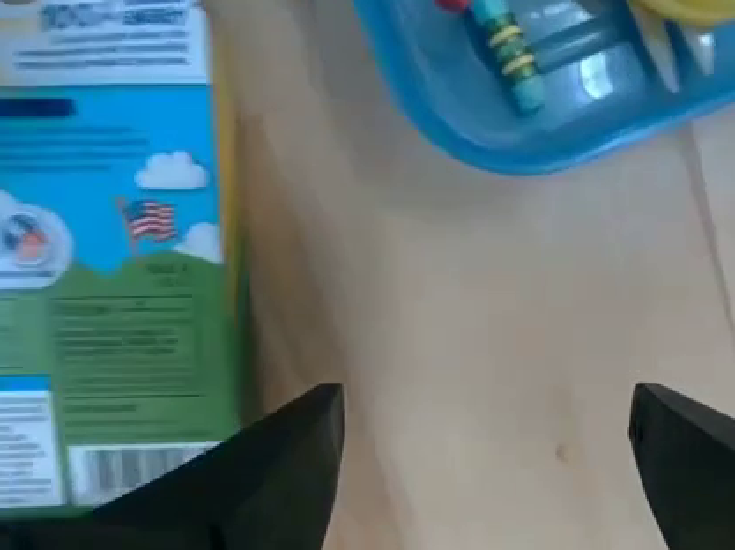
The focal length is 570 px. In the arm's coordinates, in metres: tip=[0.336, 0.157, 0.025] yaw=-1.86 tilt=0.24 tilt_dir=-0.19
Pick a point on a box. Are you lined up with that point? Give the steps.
Box: at (37, 436)
Going straight down, the gripper lands at: (485, 369)
Offset right in the image ≈ -0.086 m
Offset up in the image ≈ -0.005 m
Image right, in the arm's axes = (cos(yaw), sin(yaw)) = (cos(-1.86), sin(-1.86)) = (-0.285, -0.958)
Image up, in the arm's axes = (-sin(yaw), cos(yaw)) = (0.958, -0.285)
Move = offset right * image right + offset up * image up = -0.086 * (-0.285, -0.958) + (-0.005) * (0.958, -0.285) = (0.020, 0.084) m
Goal = tip + move = (0.336, 0.157) + (0.020, 0.084) = (0.356, 0.241) m
Distance to move = sqrt(0.020^2 + 0.084^2) = 0.086 m
Lined up (within 0.02 m)? 0.086 >= 0.02, so no
